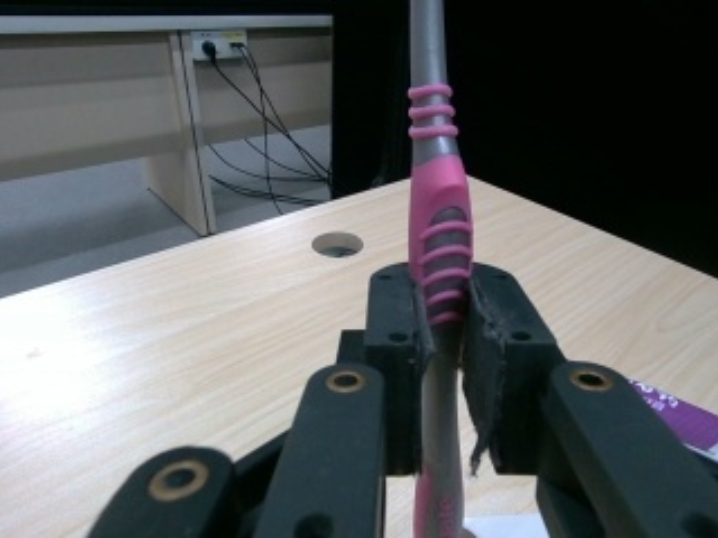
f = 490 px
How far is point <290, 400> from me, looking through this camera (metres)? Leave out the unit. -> 0.310
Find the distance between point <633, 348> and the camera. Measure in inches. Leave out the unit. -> 14.0
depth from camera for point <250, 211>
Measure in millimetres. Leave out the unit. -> 1906
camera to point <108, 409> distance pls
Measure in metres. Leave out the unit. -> 0.302
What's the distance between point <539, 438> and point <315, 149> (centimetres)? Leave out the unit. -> 203.1
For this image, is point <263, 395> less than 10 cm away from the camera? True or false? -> false
